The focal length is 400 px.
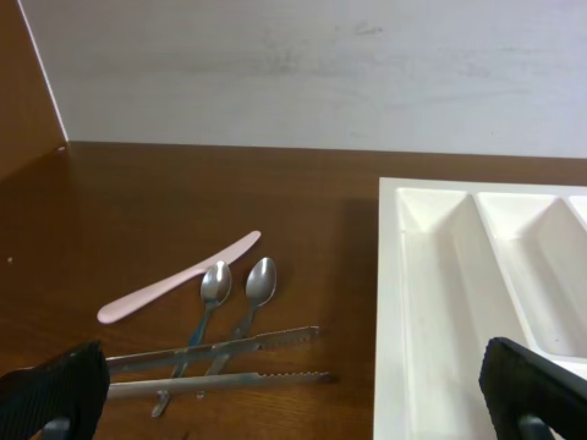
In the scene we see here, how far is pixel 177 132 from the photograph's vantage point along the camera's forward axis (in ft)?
2.143

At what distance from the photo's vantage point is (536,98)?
52.4 centimetres

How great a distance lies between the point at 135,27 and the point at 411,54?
0.397 meters

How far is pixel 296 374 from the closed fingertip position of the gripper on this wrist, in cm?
20.4

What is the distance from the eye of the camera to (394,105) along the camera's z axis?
0.564m

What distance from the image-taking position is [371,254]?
396 mm

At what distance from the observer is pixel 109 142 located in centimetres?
68.9

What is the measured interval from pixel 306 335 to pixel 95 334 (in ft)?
0.567

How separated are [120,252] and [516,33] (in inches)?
21.19

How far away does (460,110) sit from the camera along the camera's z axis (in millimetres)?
550

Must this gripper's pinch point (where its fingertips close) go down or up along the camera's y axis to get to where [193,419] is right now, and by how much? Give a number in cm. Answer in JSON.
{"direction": "down", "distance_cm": 9.7}

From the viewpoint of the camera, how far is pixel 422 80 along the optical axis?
1.766 feet

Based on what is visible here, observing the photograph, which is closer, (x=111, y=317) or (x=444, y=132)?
(x=111, y=317)

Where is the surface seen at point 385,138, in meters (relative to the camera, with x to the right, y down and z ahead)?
(0.138, -0.121, 0.591)

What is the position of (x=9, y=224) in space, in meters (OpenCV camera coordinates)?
(-0.345, 0.005, 0.481)

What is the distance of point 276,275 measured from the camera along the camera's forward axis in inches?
14.81

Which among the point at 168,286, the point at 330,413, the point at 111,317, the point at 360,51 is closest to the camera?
the point at 330,413

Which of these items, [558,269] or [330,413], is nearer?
[330,413]

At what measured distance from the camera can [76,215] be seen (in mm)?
488

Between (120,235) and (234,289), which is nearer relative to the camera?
(234,289)

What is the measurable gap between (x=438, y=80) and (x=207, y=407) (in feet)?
1.597

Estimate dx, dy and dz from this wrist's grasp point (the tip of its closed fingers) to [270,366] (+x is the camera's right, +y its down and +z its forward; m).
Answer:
(-0.017, 0.073, 0.197)

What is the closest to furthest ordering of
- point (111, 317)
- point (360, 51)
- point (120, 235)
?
point (111, 317), point (120, 235), point (360, 51)

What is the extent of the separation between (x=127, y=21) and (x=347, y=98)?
13.34 inches

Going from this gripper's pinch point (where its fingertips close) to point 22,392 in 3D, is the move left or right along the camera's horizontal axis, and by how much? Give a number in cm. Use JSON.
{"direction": "left", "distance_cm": 4.7}

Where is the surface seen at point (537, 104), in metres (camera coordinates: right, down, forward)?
(0.328, -0.156, 0.527)
